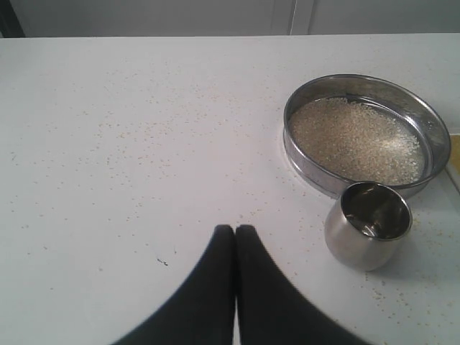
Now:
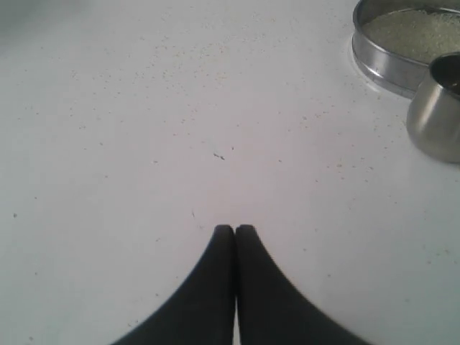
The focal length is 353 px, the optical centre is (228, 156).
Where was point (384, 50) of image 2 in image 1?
[306, 157]
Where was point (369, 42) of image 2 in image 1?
[294, 145]
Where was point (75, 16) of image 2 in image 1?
[11, 78]
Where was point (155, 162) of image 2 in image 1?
[100, 269]
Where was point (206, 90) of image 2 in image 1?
[150, 181]
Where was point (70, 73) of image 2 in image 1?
[9, 155]
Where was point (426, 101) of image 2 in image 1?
[338, 224]
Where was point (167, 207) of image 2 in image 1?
[112, 324]
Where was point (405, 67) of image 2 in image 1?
[325, 173]
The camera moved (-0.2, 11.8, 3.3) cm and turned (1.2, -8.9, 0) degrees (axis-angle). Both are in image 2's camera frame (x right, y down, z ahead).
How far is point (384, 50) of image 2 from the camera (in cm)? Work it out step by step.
Same point in image 1: (306, 157)
Lens distortion: small
With the camera's turn undone = (306, 157) rotated by (-1.2, 8.9, 0) degrees = (366, 165)
Shift in y = 165 - 50 = 115 px
Pixels from centre = 165 - 156 = 9 px
Depth = (focal length * move down - pixels from centre * move ahead) / shift = (353 * 11.8 - 9 * 3.3) / 115 = (4165.4 - 29.7) / 115 = 4135.7 / 115 = 36.0 cm
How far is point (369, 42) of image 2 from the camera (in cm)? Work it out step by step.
Same point in image 1: (294, 145)
Lens distortion: small
With the camera's turn undone = (294, 145) rotated by (-1.2, 8.9, 0) degrees = (353, 152)
Shift in y = 152 - 42 = 110 px
Pixels from centre = 152 - 156 = -4 px
Depth = (focal length * move down - pixels from centre * move ahead) / shift = (353 * 11.8 - (-4) * 3.3) / 110 = (4165.4 - (-13.2)) / 110 = 4178.6 / 110 = 38.0 cm
